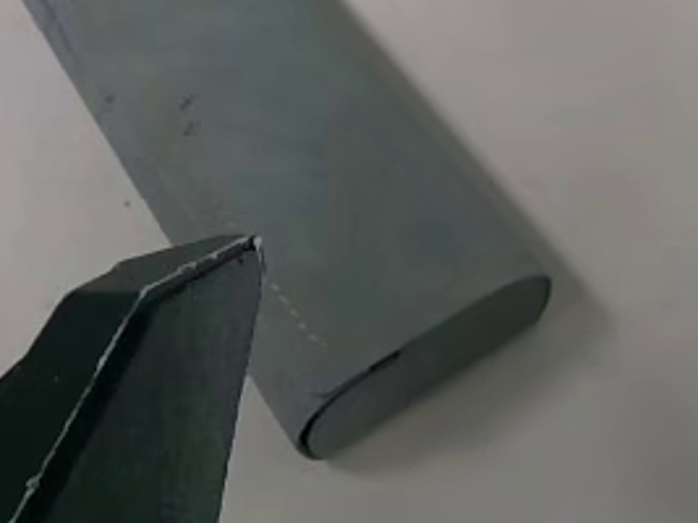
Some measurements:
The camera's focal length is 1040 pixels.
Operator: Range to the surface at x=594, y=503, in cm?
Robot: 20.0
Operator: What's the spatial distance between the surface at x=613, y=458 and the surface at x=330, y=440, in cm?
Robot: 5.6
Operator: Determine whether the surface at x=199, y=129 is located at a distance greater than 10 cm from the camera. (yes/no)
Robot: yes
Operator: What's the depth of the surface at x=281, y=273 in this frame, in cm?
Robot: 20.5
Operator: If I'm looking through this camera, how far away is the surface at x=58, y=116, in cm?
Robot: 26.5
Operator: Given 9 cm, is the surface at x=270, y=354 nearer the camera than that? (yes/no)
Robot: no
